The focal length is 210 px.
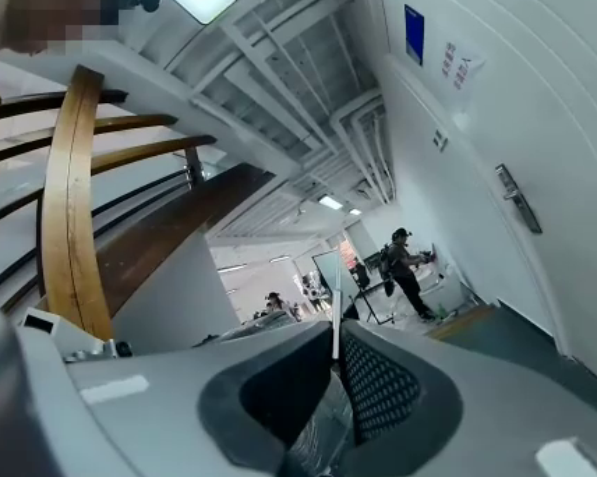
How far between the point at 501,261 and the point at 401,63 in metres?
1.390

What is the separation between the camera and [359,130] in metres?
1.870

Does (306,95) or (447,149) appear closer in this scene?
(447,149)

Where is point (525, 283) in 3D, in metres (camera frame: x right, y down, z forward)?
(1.274, 0.295, 0.788)

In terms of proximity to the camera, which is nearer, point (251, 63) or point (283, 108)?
point (251, 63)

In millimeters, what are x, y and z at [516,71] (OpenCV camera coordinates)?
(538, -432, 267)

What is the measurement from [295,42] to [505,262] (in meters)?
2.013

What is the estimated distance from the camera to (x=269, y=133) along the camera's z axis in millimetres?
1933

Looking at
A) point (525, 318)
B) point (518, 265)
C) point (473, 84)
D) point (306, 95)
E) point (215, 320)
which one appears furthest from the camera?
point (215, 320)

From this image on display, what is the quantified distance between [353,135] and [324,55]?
33.87 inches

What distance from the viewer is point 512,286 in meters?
0.977

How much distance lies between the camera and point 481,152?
0.668 metres

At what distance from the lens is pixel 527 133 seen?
1.166ft

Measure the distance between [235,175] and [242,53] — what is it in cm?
87.6

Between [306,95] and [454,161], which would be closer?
[454,161]

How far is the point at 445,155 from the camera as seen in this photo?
1.034 m

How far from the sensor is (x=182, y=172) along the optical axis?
9.898ft

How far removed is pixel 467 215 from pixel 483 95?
3.393 feet

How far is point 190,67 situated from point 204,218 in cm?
95.5

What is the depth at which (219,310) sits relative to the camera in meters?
2.489

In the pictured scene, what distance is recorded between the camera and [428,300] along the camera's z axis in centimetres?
251.8

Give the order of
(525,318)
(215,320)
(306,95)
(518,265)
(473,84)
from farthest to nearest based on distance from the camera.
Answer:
(215,320) > (306,95) > (525,318) > (518,265) > (473,84)

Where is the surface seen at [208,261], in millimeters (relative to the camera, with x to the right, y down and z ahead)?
(-1143, 295, 2679)
